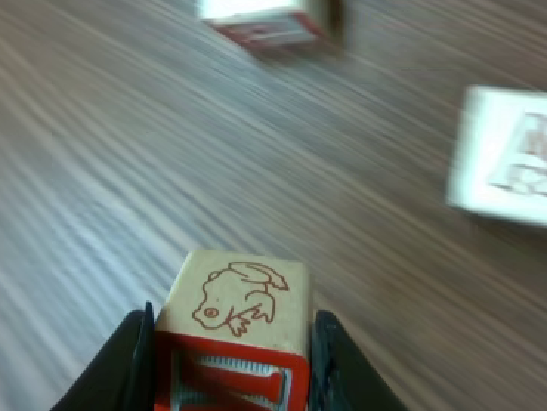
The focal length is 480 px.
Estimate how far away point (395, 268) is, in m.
0.15
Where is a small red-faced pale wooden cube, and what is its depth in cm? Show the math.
Pixel: (235, 315)
Edge pixels: (155, 338), (308, 340)
Span in the image = √((308 - 155)² + (340 - 338)²) = 153 px
Actual span ≈ 2.7 cm
Distance from the camera = focal length × actual span / span in the image = 480 × 2.7 / 153 = 8.5 cm
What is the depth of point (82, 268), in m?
0.20
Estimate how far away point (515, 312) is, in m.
0.14
